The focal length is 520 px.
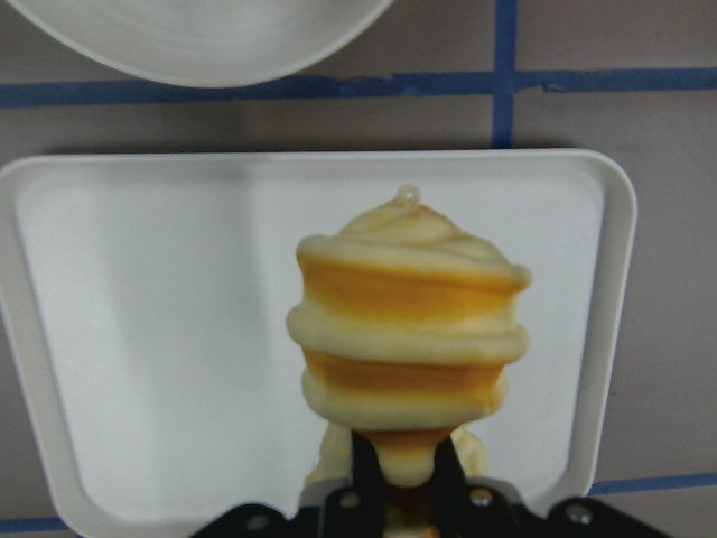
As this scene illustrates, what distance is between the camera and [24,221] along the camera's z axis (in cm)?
24.2

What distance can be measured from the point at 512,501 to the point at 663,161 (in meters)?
0.209

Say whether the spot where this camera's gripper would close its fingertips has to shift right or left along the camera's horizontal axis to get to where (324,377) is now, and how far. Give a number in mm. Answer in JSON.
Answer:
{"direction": "left", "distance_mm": 20}

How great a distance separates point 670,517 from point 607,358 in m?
0.141

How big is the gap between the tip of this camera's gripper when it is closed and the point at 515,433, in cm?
16.5

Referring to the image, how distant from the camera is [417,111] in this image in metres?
0.238

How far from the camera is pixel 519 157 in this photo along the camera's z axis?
0.807ft

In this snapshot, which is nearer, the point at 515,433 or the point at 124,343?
the point at 124,343

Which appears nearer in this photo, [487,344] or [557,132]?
[487,344]

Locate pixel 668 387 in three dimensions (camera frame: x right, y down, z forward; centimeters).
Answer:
(17.5, 7.0, 29.8)

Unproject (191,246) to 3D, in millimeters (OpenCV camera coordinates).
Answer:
(-85, -9, 252)

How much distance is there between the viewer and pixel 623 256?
10.13 inches

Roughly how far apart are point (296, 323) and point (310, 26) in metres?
0.144

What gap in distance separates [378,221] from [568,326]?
0.189 m

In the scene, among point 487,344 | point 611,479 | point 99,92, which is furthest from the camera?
point 611,479

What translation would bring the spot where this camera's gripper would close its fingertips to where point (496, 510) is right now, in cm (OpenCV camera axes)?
(1.7, -0.8, -5.1)

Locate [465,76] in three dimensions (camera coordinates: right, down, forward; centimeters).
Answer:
(4.5, -8.5, 23.4)

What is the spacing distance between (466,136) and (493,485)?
0.168 meters

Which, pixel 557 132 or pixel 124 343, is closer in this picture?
pixel 557 132

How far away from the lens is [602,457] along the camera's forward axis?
0.313m

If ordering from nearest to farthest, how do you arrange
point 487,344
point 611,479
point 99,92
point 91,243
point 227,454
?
1. point 487,344
2. point 99,92
3. point 91,243
4. point 227,454
5. point 611,479

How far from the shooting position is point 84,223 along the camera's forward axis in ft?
0.804

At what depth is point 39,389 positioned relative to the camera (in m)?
0.268

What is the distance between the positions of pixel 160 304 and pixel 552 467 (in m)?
0.244

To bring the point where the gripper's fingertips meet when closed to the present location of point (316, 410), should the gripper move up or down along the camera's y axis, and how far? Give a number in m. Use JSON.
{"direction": "up", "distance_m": 0.025}

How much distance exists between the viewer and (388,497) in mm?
121

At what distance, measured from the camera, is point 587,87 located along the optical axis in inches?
9.42
